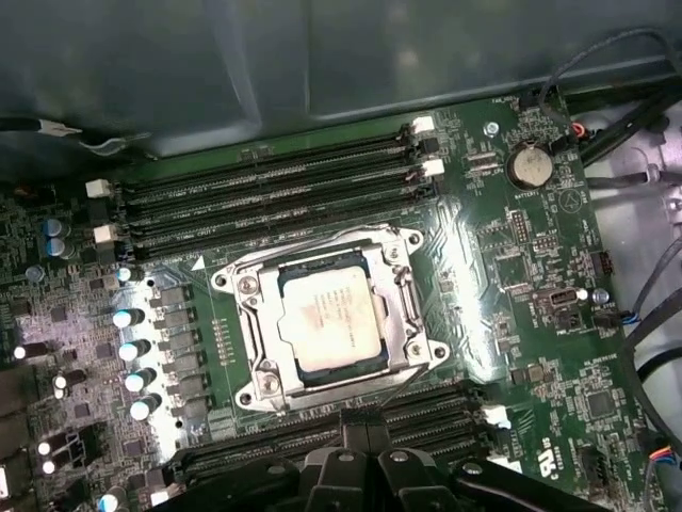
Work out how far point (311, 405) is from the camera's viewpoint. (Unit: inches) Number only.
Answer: 7.7
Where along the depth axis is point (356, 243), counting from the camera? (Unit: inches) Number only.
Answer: 7.9
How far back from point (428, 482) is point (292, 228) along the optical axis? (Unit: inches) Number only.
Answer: 4.1
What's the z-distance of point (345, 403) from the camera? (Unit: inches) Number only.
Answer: 7.8
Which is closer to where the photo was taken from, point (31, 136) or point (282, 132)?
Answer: point (31, 136)
